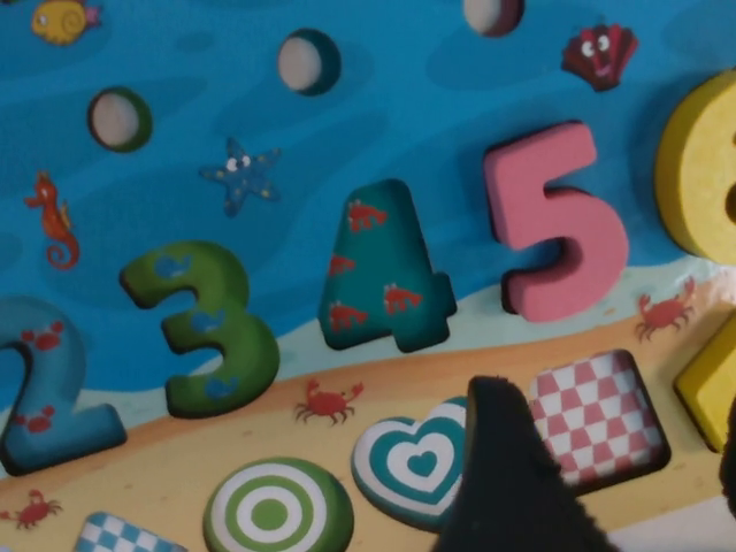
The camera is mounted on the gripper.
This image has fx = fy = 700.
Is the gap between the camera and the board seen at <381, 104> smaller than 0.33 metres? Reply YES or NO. YES.
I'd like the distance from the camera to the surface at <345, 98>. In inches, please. That's 5.7 inches.
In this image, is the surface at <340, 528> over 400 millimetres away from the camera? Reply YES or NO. NO.
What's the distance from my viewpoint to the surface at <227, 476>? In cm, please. I'd estimate 16.3 centimetres.
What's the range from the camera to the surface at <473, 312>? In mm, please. Maybe 159 millimetres.
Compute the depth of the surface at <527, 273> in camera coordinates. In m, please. Around 0.157 metres.
